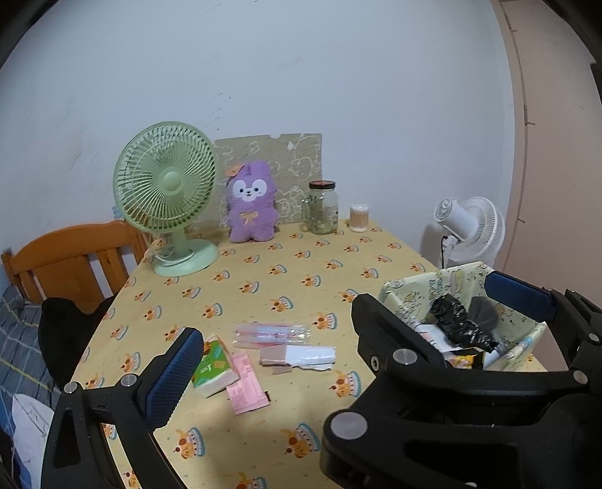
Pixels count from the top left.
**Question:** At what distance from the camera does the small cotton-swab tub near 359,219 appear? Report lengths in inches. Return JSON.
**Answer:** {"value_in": 26.5}

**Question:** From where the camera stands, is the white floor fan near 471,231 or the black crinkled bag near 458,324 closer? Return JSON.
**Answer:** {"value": "black crinkled bag"}

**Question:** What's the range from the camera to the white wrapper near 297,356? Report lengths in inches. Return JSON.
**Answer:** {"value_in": 10.5}

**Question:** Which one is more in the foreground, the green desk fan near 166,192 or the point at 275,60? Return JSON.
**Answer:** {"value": "green desk fan near 166,192"}

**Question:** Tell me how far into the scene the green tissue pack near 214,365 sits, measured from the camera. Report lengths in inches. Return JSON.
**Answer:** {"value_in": 9.3}

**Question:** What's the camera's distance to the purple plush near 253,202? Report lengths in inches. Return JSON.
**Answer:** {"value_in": 24.1}

